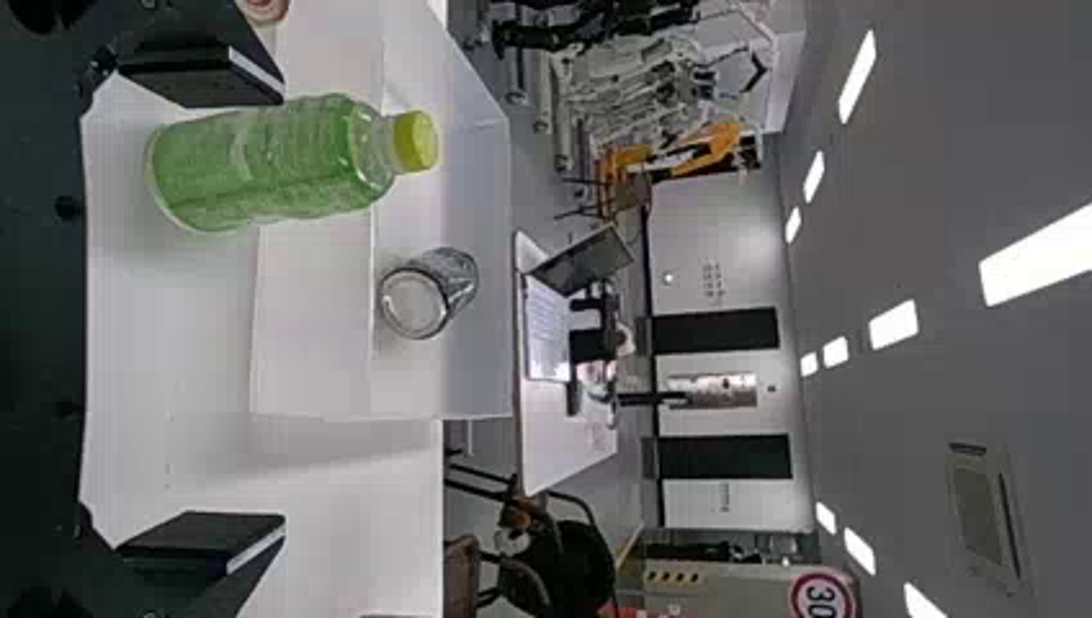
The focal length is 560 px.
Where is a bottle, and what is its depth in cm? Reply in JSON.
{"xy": [302, 160], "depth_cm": 26.8}
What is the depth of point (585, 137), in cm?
547.6
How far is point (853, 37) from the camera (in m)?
5.257
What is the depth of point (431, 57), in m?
0.516
